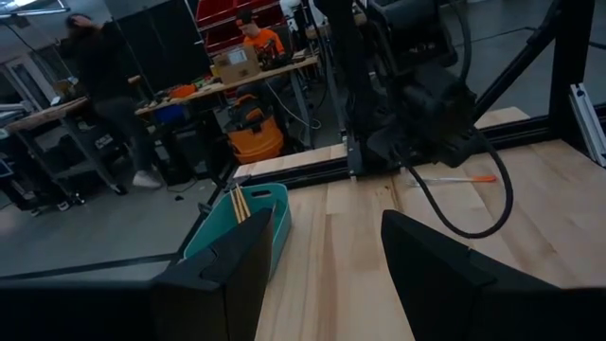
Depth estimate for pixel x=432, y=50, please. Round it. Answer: 36 cm.
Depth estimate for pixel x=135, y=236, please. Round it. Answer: 245 cm.
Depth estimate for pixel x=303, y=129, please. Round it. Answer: 308 cm.
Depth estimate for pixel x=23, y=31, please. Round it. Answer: 405 cm.
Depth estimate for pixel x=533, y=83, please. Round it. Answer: 256 cm.
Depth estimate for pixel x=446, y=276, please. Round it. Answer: 7 cm.
